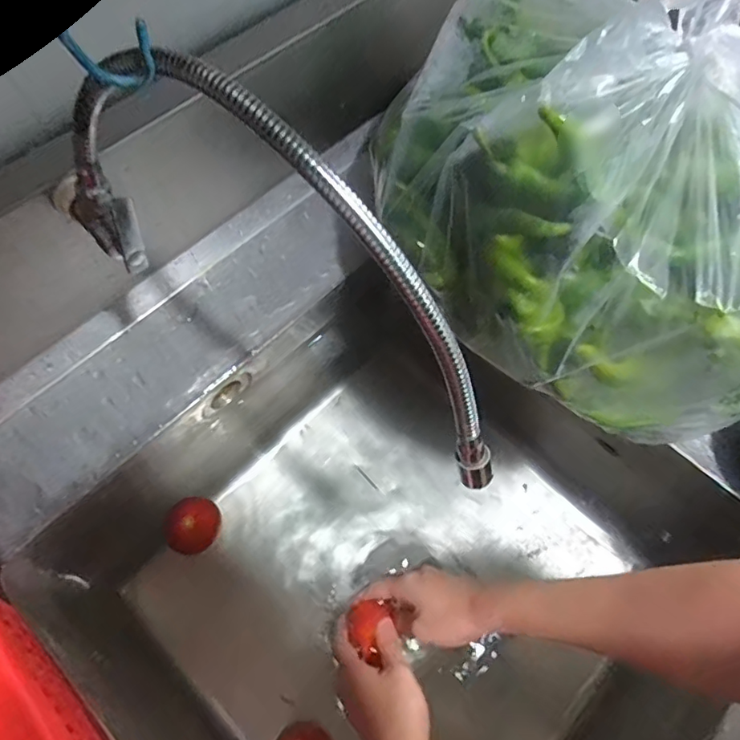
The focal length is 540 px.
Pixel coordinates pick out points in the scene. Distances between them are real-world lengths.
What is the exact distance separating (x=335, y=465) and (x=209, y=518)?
19.5 cm

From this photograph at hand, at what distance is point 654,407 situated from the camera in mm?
437

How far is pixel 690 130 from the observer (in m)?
0.37

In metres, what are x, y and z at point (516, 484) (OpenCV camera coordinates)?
(0.191, 0.149, 0.708)

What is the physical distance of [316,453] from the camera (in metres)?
0.72

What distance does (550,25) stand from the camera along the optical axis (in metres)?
0.45

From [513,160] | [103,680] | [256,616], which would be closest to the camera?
[513,160]

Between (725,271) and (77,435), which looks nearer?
(725,271)

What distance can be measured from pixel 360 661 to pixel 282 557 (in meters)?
0.21

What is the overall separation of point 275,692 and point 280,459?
0.27 meters

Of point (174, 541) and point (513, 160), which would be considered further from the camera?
point (174, 541)

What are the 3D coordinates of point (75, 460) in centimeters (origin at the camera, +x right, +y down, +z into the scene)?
(-26.8, 8.2, 49.5)

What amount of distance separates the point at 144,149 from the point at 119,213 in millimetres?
182

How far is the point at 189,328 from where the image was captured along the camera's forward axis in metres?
0.55

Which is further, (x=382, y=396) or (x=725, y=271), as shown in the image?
(x=382, y=396)

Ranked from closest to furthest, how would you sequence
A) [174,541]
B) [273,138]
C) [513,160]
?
1. [273,138]
2. [513,160]
3. [174,541]

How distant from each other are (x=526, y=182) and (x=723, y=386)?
0.701 feet

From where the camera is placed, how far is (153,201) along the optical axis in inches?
21.80

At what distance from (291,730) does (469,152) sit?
20.39 inches

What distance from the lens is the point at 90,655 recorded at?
0.49 meters

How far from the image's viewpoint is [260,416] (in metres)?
0.71

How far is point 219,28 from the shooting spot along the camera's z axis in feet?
3.06

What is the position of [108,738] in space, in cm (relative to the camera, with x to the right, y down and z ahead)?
(-19.5, 27.5, 40.5)
